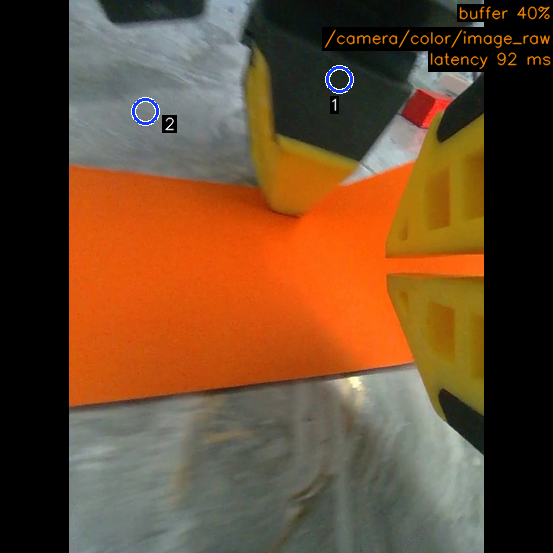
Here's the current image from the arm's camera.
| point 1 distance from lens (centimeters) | 12.4 |
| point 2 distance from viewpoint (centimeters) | 18.8 |
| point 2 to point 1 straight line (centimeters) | 11.7 |
